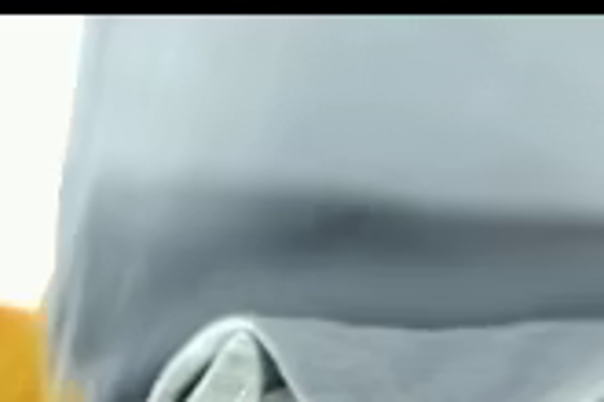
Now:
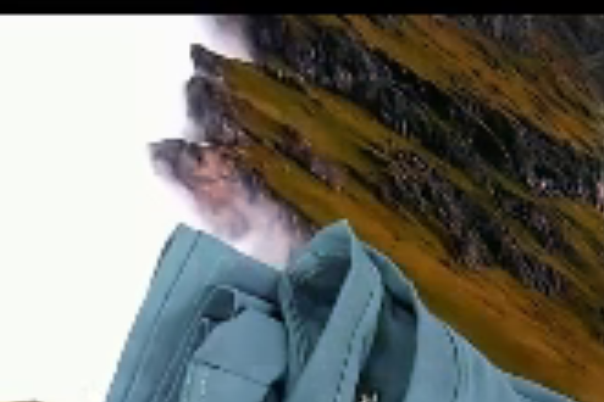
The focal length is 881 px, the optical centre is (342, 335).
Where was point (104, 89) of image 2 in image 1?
out of view
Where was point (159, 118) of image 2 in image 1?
out of view
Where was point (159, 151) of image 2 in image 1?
out of view
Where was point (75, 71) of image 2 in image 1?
out of view
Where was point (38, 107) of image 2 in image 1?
out of view
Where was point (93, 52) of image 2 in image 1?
out of view
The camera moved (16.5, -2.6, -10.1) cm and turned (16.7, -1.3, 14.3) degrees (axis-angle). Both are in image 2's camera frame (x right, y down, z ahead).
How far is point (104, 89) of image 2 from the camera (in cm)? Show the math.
Same point in image 1: out of view, so can't triangulate
Depth ≈ 39.7 cm
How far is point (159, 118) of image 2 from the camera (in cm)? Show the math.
Same point in image 1: out of view, so can't triangulate
Depth ≈ 40.6 cm
